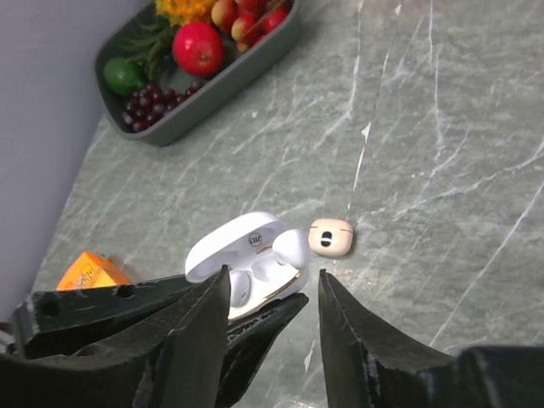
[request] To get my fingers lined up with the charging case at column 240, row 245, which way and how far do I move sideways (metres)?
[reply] left by 0.016 m
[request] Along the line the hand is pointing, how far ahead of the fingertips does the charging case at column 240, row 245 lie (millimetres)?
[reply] 33 mm
